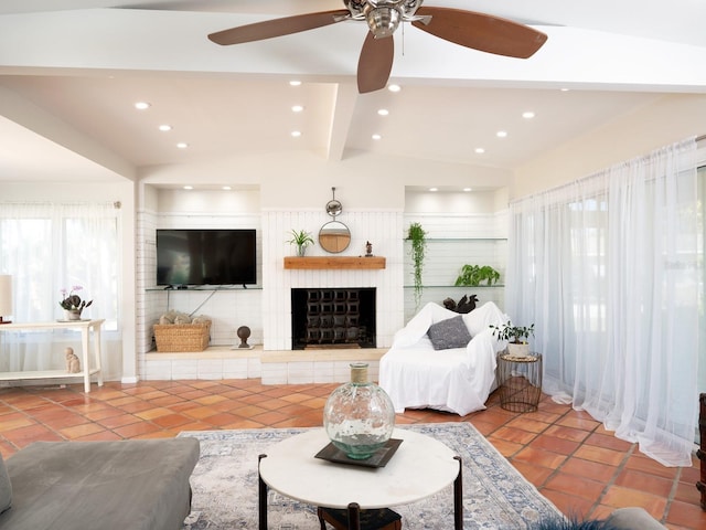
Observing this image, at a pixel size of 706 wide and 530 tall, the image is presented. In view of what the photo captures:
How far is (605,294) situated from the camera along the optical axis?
3.89m

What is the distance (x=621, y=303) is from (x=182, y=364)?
445cm

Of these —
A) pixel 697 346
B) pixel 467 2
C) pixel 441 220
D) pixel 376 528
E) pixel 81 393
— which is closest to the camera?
pixel 376 528

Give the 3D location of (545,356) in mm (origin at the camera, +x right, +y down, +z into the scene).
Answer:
(1923, 909, 4742)

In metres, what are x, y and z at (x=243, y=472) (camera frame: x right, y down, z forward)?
(-0.68, 1.28, 2.94)

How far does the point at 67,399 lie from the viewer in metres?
4.70

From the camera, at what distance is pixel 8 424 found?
12.9 feet

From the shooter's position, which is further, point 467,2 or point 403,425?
point 403,425

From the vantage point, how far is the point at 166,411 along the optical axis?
4.23m

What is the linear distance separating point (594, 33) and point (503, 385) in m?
2.88

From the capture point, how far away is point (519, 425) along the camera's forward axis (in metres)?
3.74

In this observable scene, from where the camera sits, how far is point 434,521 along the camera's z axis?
92.0 inches

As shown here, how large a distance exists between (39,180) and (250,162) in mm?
2296

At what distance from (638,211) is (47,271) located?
18.9 ft

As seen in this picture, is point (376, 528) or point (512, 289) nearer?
point (376, 528)

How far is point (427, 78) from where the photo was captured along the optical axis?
2.64 m

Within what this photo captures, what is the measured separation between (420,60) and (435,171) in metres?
3.14

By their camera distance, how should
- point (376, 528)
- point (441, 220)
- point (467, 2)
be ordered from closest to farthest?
1. point (376, 528)
2. point (467, 2)
3. point (441, 220)

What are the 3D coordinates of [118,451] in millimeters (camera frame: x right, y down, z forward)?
(-1116, 885, 2260)

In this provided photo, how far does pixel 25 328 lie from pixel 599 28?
5.47 metres

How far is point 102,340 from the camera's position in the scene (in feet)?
17.7

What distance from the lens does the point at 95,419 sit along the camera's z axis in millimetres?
4047

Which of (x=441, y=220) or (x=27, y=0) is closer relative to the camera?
(x=27, y=0)
